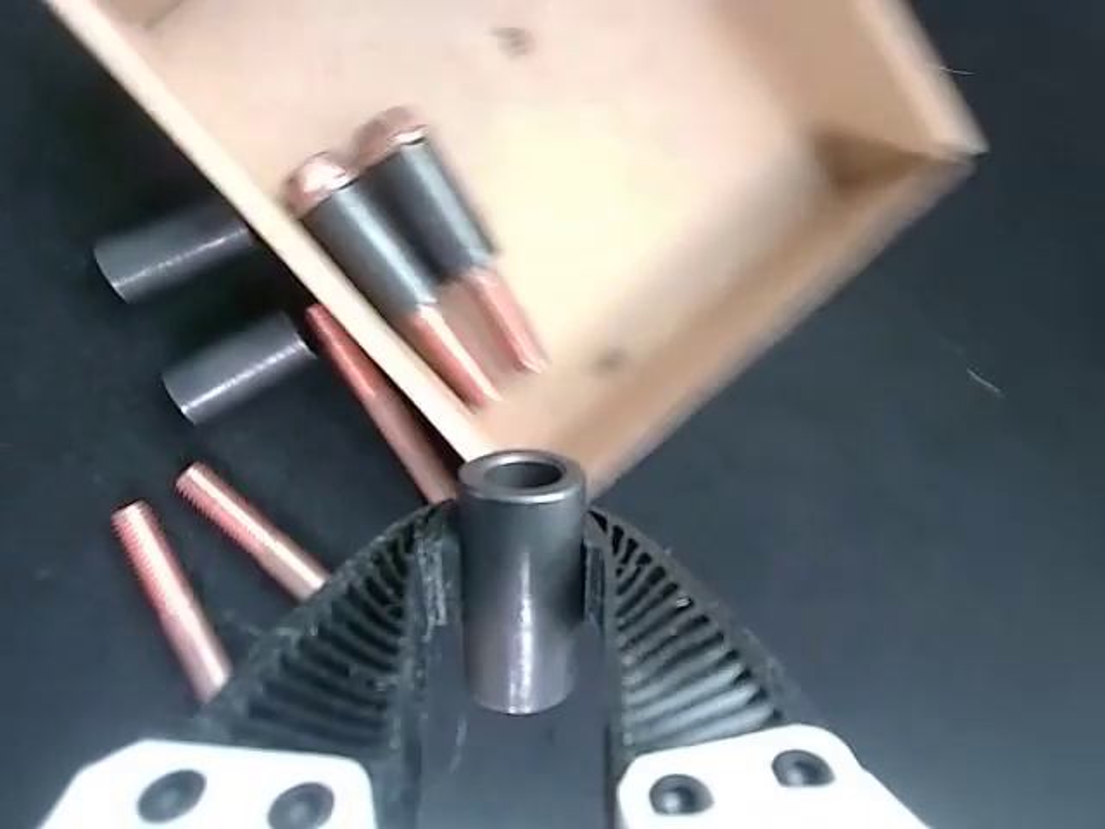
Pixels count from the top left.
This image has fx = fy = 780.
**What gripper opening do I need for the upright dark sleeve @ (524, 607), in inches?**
0.8

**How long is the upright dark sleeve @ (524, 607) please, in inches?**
1.6

